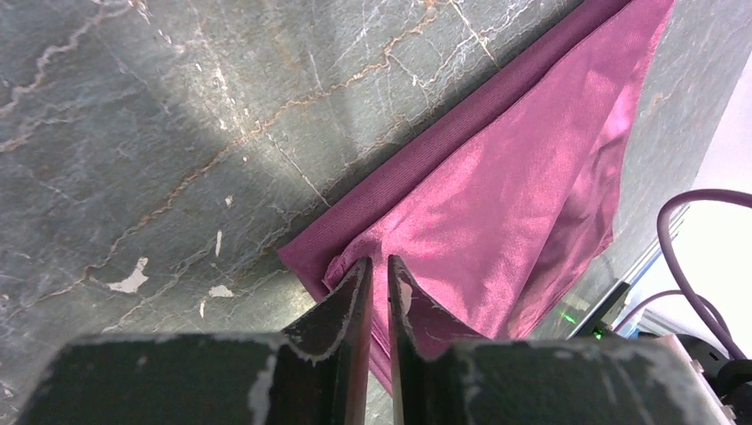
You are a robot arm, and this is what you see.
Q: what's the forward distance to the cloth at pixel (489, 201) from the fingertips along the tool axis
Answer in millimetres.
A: 42 millimetres.
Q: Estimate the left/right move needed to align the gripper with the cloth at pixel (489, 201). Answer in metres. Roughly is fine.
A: Right by 0.05 metres.
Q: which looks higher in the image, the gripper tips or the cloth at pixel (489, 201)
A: The cloth at pixel (489, 201).
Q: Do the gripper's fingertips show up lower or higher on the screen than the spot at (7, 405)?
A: Higher.
